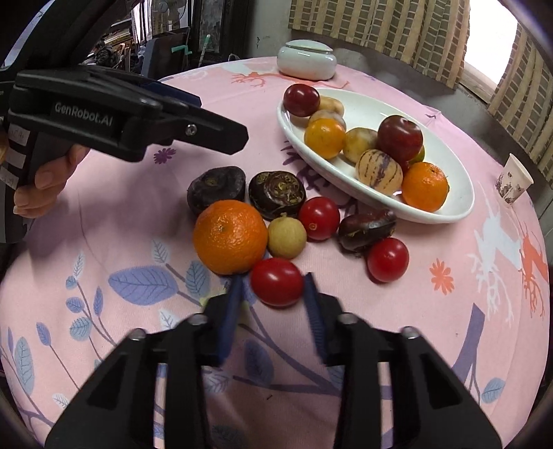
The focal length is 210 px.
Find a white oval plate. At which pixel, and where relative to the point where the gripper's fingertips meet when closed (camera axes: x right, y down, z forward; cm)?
(445, 211), offset (17.4, -5.1, 3.5)

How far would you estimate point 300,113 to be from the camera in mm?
205

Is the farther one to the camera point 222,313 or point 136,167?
point 136,167

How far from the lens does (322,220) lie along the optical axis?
0.134m

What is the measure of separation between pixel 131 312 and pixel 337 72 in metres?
0.627

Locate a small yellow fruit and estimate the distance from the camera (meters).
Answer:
[287, 235], 0.125 meters

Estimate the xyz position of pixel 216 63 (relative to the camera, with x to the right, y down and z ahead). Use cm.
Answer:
(-40.1, -114.1, 113.1)

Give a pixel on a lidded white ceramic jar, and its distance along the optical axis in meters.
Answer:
[307, 59], 0.342 meters

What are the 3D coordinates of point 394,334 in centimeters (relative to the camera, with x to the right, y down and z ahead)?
(5.0, 4.5, 6.9)

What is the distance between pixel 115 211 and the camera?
0.151 m

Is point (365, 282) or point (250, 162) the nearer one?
point (365, 282)

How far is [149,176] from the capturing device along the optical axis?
179 mm

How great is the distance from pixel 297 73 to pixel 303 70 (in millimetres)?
19

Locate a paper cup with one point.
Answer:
(513, 180)

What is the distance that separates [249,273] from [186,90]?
1.145ft

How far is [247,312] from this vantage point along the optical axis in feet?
0.390

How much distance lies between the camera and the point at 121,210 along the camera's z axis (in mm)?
152

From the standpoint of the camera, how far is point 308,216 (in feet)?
0.448

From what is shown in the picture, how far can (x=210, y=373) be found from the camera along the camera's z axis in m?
0.094

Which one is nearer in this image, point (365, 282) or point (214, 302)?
point (214, 302)

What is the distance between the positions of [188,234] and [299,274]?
85 mm
